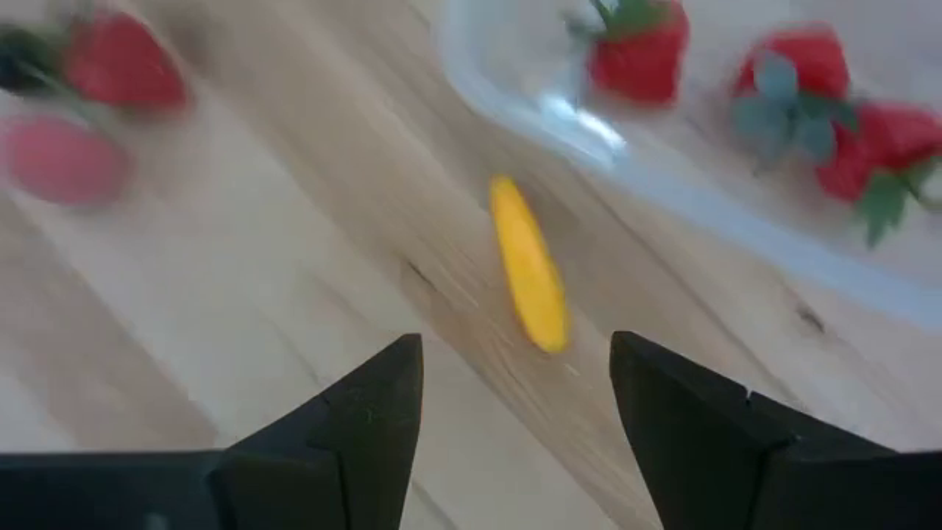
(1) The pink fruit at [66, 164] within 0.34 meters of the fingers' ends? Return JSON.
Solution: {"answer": true}
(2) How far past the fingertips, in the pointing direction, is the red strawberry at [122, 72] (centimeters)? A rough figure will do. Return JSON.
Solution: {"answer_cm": 8}
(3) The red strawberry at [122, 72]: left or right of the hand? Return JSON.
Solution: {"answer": "left"}
